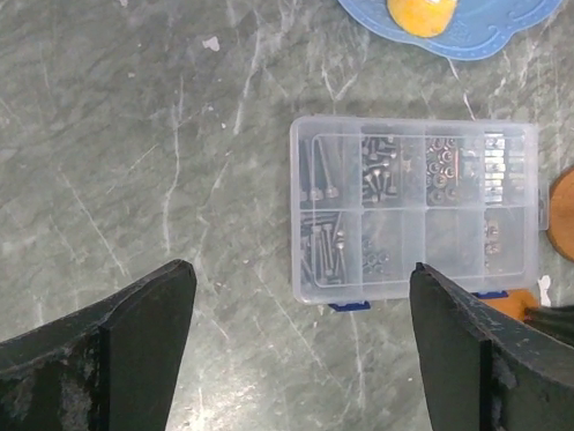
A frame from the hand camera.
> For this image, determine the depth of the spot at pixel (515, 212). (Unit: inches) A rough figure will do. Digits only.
15
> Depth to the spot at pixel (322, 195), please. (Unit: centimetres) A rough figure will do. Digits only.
36
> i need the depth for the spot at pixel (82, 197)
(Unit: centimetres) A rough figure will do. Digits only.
37
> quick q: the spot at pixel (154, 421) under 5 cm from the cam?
no
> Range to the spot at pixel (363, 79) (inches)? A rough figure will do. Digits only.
16
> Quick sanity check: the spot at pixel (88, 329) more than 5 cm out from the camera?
yes
